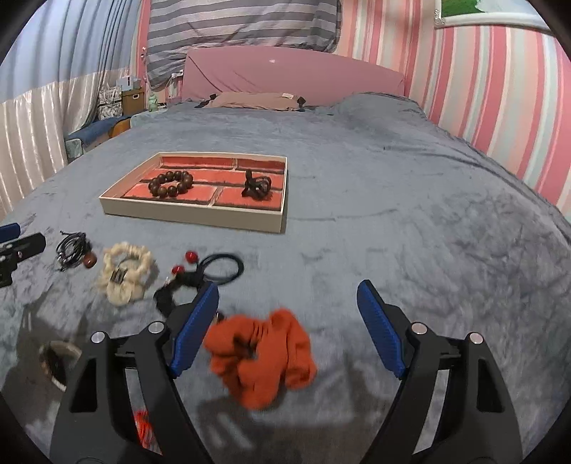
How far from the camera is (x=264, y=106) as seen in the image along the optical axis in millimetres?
1429

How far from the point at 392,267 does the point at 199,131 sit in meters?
0.81

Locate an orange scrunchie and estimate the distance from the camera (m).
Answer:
[261, 361], 0.125 m

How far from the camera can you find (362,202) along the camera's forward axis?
415 mm

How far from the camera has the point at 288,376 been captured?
0.13 metres

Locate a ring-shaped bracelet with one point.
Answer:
[57, 361]

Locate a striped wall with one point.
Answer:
(500, 107)

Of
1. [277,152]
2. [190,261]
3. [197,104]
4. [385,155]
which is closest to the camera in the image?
[190,261]

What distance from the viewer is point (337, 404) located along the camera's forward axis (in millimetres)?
139

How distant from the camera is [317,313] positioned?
0.21 meters

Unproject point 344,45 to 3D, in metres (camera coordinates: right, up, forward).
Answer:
(0.527, 1.609, 1.412)

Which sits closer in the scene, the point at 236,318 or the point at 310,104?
the point at 236,318

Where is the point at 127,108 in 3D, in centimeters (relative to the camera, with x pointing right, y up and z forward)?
(-151.6, 114.2, 148.1)

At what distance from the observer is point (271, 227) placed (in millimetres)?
306

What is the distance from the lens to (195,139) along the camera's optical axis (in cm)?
67.8

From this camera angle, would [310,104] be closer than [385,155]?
No

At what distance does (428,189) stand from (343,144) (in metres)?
0.43

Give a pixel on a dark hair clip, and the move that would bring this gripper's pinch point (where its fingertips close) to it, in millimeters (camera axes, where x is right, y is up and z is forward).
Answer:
(256, 186), offset (-50, 106, 237)

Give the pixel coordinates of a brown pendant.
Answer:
[90,260]

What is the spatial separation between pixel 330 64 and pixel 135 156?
170.2 cm

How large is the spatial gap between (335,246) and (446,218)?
254mm

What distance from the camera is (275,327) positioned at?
0.17 meters

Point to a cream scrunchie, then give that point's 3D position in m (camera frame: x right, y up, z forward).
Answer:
[125, 273], at (-0.179, -0.052, 0.196)
